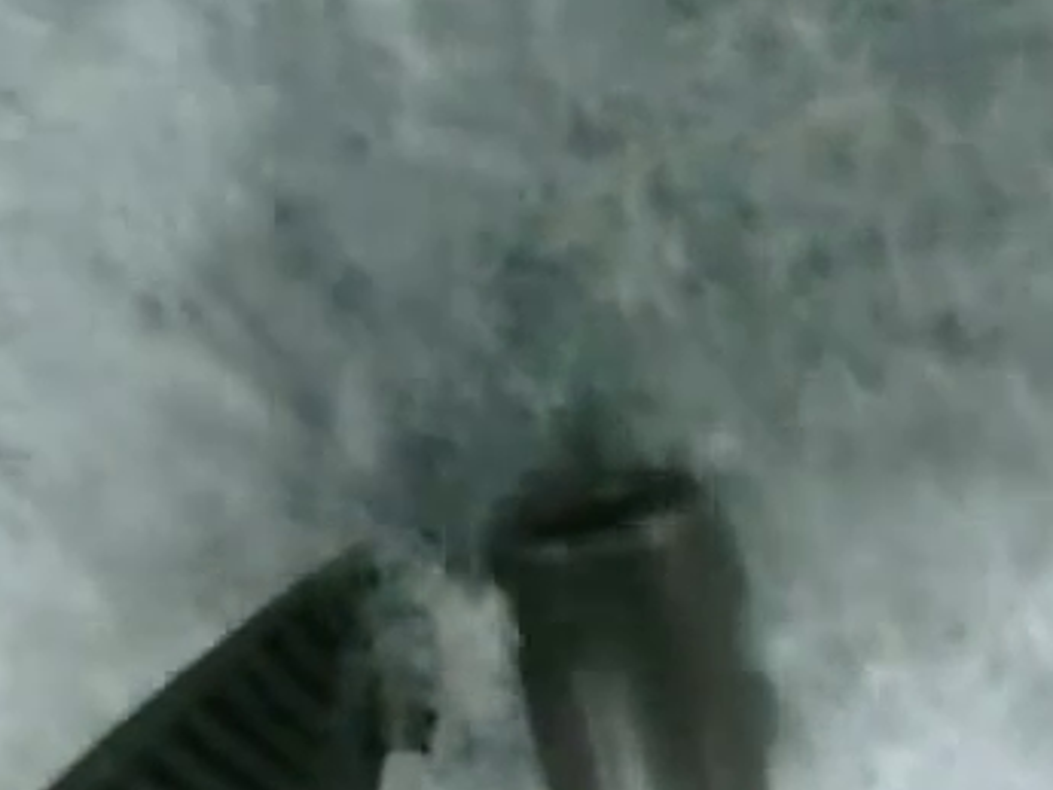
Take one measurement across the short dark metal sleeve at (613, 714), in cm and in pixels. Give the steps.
Physical size ≈ 2.2 cm
Opposite edges: (531, 734), (762, 678)
Size in the image = √((762 − 531)² + (734 − 678)²) = 238 px
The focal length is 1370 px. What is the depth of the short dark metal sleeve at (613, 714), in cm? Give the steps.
Depth = focal length × physical size / size in the image = 1370 × 2.2 / 238 = 12.7 cm
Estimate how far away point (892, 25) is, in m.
0.116
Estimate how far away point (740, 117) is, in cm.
11.7
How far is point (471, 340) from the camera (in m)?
0.121
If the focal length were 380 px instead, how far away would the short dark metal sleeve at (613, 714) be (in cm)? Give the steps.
Depth = focal length × physical size / size in the image = 380 × 2.2 / 238 = 3.5 cm
